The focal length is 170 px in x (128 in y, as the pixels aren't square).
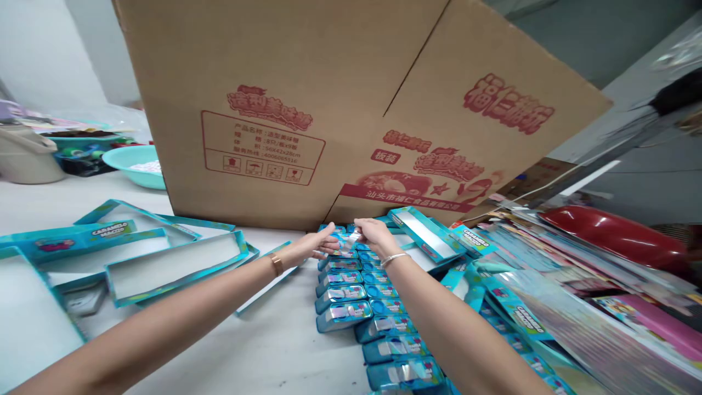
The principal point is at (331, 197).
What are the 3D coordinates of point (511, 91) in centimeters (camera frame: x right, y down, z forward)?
(36.9, -28.8, 35.1)

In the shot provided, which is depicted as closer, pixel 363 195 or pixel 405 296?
pixel 405 296

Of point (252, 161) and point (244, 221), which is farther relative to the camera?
point (244, 221)

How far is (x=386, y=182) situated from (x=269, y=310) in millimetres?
479

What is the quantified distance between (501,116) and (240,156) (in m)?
0.60

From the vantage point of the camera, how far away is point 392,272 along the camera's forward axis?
0.29m

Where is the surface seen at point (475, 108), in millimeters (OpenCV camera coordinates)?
(309, -254, 368)

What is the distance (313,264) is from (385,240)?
27.0cm

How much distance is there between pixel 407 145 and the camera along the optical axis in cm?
41.0

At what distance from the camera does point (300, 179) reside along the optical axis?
0.44 metres

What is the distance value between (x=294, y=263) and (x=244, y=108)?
38.5 centimetres

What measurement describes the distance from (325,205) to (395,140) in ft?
0.99

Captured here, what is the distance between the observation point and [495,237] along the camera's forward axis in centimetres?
71.7

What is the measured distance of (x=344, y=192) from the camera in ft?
1.62

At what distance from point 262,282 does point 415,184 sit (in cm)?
49.5

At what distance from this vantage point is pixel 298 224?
56.9 centimetres

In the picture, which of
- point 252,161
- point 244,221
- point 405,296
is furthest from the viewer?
point 244,221

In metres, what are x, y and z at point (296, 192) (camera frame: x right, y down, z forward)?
(-0.097, -0.018, 0.470)

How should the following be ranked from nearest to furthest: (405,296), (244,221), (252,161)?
(405,296) → (252,161) → (244,221)

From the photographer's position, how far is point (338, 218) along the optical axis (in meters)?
0.56

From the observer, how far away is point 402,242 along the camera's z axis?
1.794 ft

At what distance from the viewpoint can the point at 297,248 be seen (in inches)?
11.83
